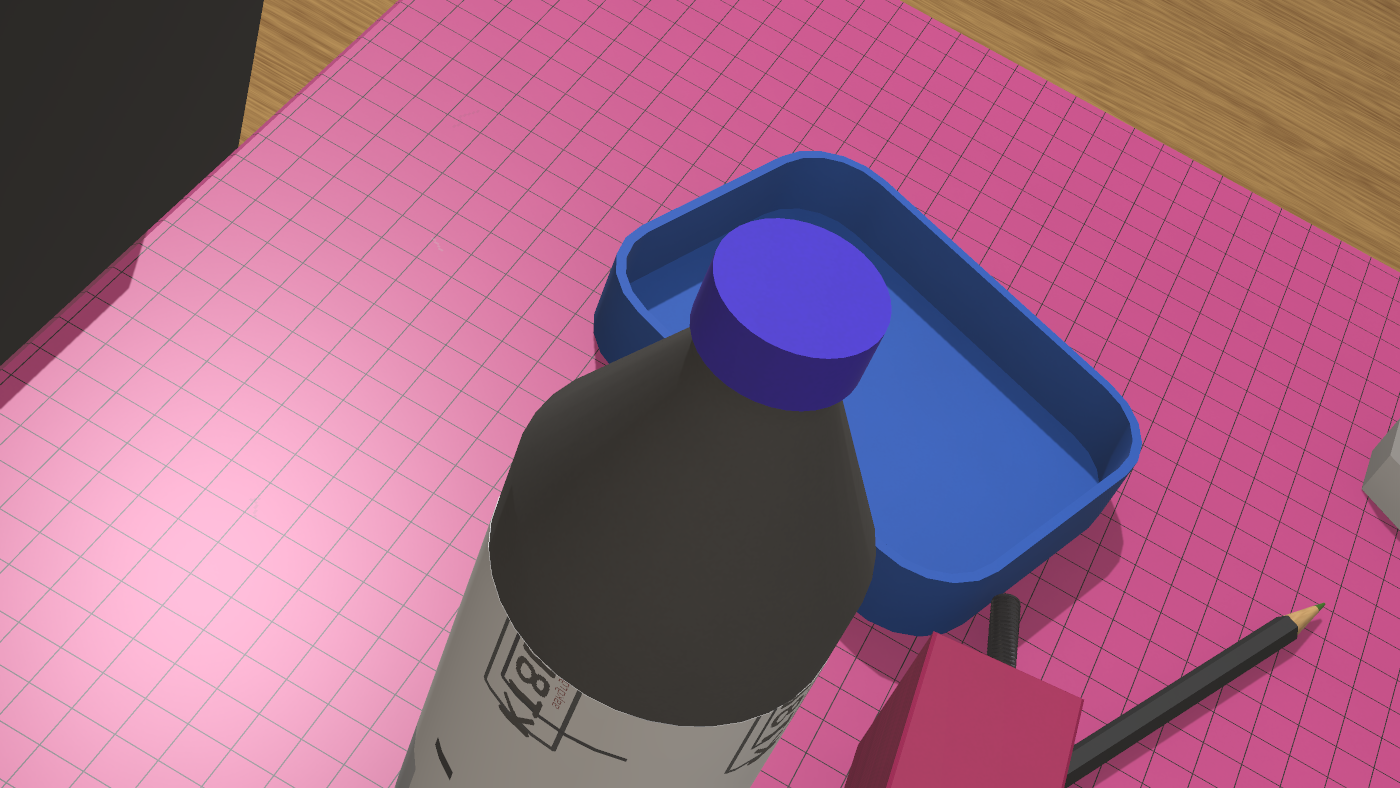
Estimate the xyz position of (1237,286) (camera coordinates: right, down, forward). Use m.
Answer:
(0.175, -0.035, 0.679)

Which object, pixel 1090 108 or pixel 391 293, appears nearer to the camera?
pixel 391 293

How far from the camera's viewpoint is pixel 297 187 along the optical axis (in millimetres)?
586

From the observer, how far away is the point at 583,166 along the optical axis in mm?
626

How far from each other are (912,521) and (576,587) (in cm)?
23.0

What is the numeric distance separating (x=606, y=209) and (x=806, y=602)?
0.917ft

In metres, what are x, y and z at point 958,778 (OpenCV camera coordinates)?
(0.056, 0.084, 0.455)

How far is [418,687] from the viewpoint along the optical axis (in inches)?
19.42

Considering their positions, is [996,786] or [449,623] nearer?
[996,786]

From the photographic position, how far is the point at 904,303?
623 millimetres

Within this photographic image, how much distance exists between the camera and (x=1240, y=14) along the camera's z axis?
2.129 m

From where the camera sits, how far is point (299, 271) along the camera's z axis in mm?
566

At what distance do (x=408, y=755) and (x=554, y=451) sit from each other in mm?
110

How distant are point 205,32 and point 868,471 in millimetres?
392

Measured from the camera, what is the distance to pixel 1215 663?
0.561 meters

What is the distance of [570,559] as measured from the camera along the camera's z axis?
1.158ft

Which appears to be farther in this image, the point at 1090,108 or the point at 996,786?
the point at 1090,108
